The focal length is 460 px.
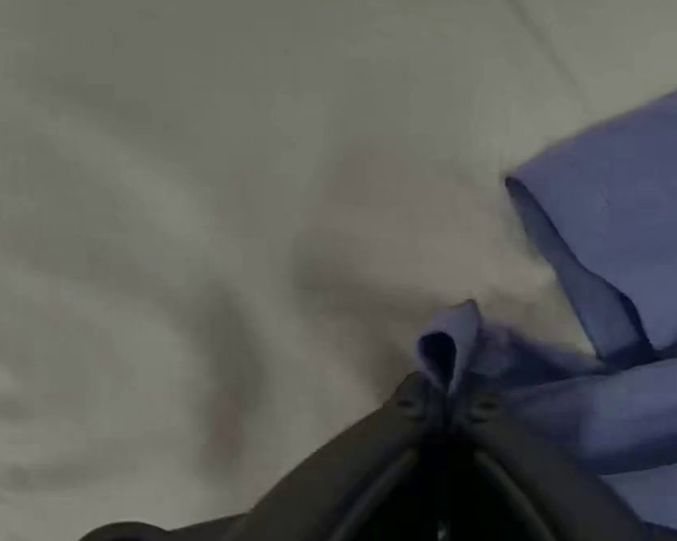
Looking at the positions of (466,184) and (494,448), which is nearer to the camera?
(494,448)

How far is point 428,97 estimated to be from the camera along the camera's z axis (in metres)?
0.146

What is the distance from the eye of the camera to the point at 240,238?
141mm

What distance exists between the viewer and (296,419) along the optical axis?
12.2cm

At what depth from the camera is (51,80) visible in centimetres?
18.5

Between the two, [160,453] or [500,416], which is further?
[160,453]

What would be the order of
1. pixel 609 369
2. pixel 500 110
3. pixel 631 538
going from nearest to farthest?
pixel 631 538 → pixel 609 369 → pixel 500 110

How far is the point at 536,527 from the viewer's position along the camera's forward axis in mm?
61

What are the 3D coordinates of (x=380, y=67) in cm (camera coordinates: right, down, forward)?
(1.3, -7.3, 15.4)

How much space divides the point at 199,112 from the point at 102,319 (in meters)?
0.080

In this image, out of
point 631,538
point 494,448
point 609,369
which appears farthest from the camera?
point 609,369

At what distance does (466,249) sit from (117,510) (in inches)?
5.24

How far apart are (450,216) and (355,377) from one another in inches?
2.12

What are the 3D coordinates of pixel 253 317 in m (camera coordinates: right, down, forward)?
(-0.025, 0.014, 0.132)

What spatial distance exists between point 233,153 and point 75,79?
0.342ft

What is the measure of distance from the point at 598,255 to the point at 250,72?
0.140 m

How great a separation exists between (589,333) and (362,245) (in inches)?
2.87

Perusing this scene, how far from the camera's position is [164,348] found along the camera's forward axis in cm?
13.4

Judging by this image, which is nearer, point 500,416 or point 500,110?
point 500,416

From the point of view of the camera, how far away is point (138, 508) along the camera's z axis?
12.1cm

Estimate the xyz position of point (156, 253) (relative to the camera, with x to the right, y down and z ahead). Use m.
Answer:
(-0.059, -0.004, 0.144)

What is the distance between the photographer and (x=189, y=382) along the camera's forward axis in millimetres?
130

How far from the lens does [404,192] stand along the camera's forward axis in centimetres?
13.6
